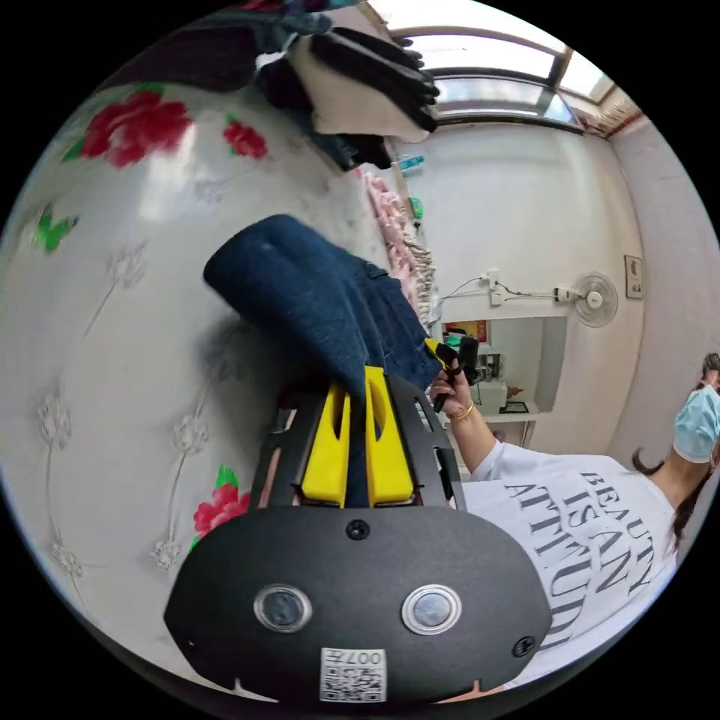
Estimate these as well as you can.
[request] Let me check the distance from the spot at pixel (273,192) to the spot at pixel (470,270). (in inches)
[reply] Just about 83.8 in.
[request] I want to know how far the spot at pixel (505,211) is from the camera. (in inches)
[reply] It's 53.1 in away.
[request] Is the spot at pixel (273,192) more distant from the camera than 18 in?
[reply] no
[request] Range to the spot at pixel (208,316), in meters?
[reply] 0.146 m or so.
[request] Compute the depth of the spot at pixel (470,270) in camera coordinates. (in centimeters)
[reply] Maybe 181.4 cm.
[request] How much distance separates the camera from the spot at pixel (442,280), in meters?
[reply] About 1.994 m from the camera.
